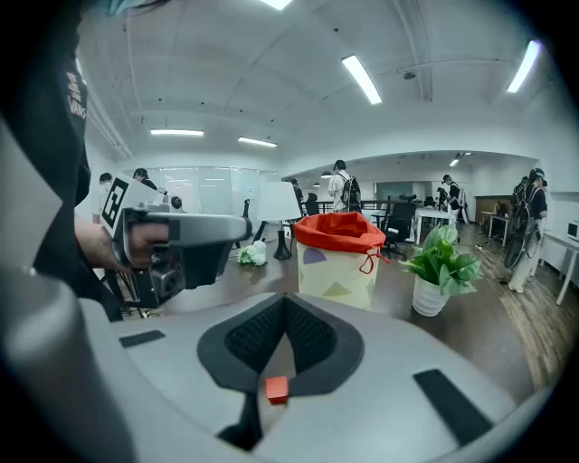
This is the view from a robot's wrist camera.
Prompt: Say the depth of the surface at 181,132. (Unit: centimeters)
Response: approximately 229 cm

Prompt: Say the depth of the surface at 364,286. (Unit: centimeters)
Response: approximately 22 cm

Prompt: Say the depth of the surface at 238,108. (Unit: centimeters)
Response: approximately 277 cm

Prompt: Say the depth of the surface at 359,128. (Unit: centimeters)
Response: approximately 299 cm

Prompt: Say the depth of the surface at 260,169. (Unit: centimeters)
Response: approximately 480 cm

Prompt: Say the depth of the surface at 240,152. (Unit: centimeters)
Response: approximately 430 cm

